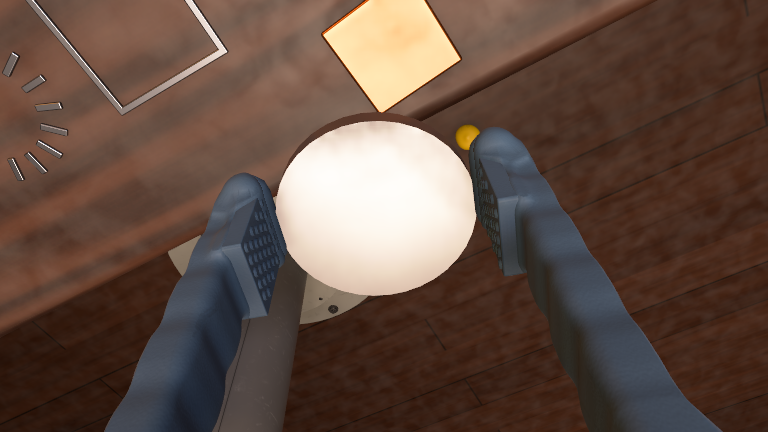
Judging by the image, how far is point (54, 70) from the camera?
1.126 feet

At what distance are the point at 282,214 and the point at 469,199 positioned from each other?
6.1cm

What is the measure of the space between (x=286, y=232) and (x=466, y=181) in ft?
0.202

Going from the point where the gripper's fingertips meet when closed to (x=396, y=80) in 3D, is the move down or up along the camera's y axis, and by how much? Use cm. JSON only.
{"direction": "up", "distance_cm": 8.3}

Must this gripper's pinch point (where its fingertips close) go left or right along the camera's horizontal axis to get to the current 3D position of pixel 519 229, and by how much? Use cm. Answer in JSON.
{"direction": "right", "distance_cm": 3.9}

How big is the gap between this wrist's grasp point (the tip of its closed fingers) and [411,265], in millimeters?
28

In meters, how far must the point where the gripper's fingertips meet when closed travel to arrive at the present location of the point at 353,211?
0.008

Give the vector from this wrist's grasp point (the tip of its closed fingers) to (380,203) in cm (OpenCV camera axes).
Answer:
(0.2, 0.2, -0.3)

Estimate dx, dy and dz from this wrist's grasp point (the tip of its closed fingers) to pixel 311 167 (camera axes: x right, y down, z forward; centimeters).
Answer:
(-1.9, -0.9, -1.0)

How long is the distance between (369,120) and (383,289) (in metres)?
0.063

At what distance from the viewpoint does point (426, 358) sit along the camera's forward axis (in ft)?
4.938

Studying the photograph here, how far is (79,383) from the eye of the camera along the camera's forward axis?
1.518 m

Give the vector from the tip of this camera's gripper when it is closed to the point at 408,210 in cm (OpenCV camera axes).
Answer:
(1.1, 0.4, -0.1)

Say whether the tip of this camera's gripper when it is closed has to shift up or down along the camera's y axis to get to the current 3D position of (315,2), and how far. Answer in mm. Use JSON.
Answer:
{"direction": "up", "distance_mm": 125}

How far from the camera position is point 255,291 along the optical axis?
0.148 m

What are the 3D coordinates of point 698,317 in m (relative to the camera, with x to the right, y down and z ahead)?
(0.857, 0.276, 1.454)

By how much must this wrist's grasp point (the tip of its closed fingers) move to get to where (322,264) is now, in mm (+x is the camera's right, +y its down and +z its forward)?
(-18, 23, 8)

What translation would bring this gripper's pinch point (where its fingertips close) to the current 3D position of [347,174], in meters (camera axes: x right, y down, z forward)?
(-0.008, -0.007, -0.009)

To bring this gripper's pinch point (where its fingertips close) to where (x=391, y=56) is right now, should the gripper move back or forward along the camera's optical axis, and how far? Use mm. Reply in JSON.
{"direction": "forward", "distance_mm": 165}

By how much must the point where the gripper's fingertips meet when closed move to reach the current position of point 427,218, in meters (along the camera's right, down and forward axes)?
(0.018, 0.007, 0.000)
